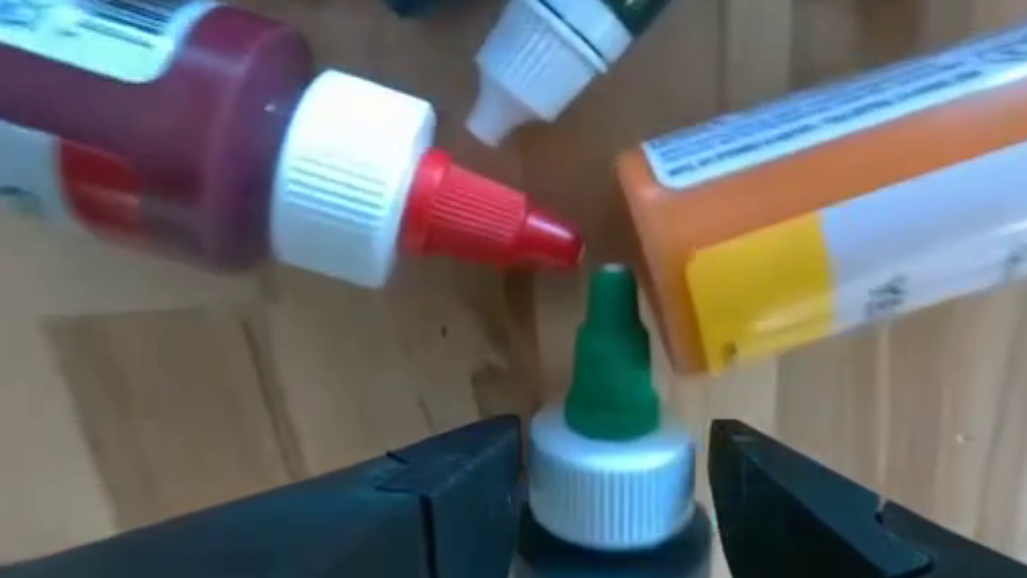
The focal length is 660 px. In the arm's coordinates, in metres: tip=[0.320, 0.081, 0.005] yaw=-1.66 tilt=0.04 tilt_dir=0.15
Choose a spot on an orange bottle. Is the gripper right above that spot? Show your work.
Orange bottle: pixel (940, 176)
Going straight down, the gripper lands at: (627, 442)
Gap right in the picture ≈ 0.035 m
Gap up in the picture ≈ 0.044 m
Picture right, in the arm's axes = (cos(yaw), sin(yaw)) = (cos(-1.66), sin(-1.66)) = (-0.089, -0.996)
Picture up, in the arm's axes = (-sin(yaw), cos(yaw)) = (0.996, -0.089)
Move = gap right × picture right + gap up × picture up = 0.035 × (-0.089, -0.996) + 0.044 × (0.996, -0.089) = (0.041, -0.039) m
New position = tip + move = (0.320, 0.081) + (0.041, -0.039) = (0.361, 0.042) m
Length of the move = √(0.041² + (-0.039)²) = 0.057 m
Lined up (within 0.02 m)? 0.057 ≥ 0.02, so no
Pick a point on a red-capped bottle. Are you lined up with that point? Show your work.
Red-capped bottle: pixel (116, 104)
Going straight down, the gripper lands at: (627, 442)
Gap right in the picture ≈ -0.063 m
Gap up in the picture ≈ 0.053 m
Picture right, in the arm's axes = (cos(yaw), sin(yaw)) = (cos(-1.66), sin(-1.66)) = (-0.089, -0.996)
Picture up, in the arm's axes = (-sin(yaw), cos(yaw)) = (0.996, -0.089)
Move = gap right × picture right + gap up × picture up = -0.063 × (-0.089, -0.996) + 0.053 × (0.996, -0.089) = (0.058, 0.058) m
New position = tip + move = (0.320, 0.081) + (0.058, 0.058) = (0.378, 0.139) m
Length of the move = √(0.058² + 0.058²) = 0.082 m
Lined up (within 0.02 m)? 0.082 ≥ 0.02, so no
